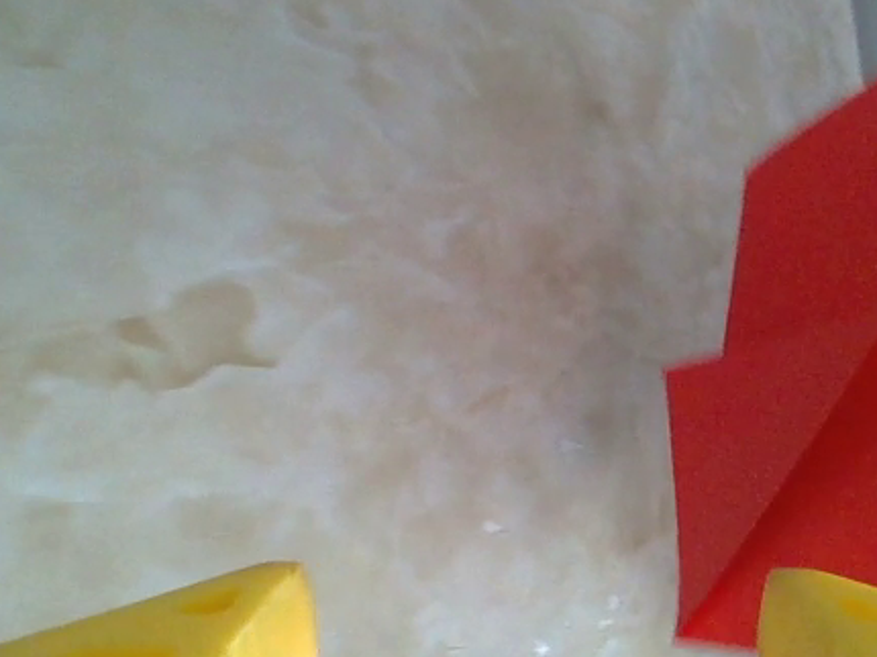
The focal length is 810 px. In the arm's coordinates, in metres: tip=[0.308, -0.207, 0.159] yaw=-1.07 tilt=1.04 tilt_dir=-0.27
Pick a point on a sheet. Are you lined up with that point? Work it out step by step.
Sheet: pixel (831, 368)
Where the gripper would land, going straight down: (57, 541)
Offset right in the picture ≈ 0.162 m
Offset up in the picture ≈ 0.048 m
Picture right, in the arm's axes = (cos(yaw), sin(yaw)) = (cos(-1.07), sin(-1.07)) = (0.480, -0.877)
Picture up, in the arm's axes = (-sin(yaw), cos(yaw)) = (0.877, 0.480)
Move = offset right × picture right + offset up × picture up = 0.162 × (0.480, -0.877) + 0.048 × (0.877, 0.480) = (0.120, -0.119) m
Goal = tip + move = (0.308, -0.207) + (0.120, -0.119) = (0.428, -0.326) m
Distance to move = √(0.120² + (-0.119)²) = 0.169 m
Lined up (within 0.02 m)? 0.169 ≥ 0.02, so no
